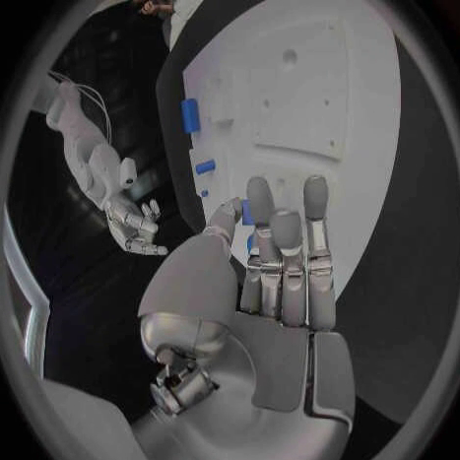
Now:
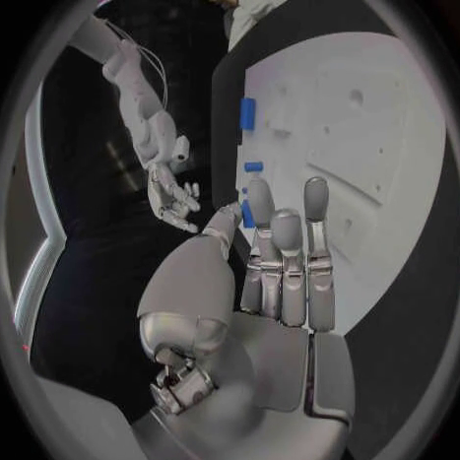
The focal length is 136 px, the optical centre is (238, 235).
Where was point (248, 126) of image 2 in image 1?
[194, 128]
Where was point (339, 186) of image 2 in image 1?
[290, 156]
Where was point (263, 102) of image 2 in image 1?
[203, 99]
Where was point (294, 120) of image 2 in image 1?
[234, 106]
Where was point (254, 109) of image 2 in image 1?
[197, 109]
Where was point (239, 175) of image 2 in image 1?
[195, 179]
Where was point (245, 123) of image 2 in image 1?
[190, 126]
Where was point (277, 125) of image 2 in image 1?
[218, 117]
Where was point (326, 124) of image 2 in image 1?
[265, 98]
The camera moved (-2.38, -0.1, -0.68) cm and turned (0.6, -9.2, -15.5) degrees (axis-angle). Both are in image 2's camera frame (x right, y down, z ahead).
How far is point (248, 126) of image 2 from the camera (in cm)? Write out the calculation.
In image 1: (194, 128)
Lens distortion: too large to triangulate
Depth by eye ≈ 25.0 cm
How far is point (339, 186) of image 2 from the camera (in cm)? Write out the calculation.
In image 1: (290, 156)
Lens distortion: too large to triangulate
Depth by eye ≈ 12.9 cm
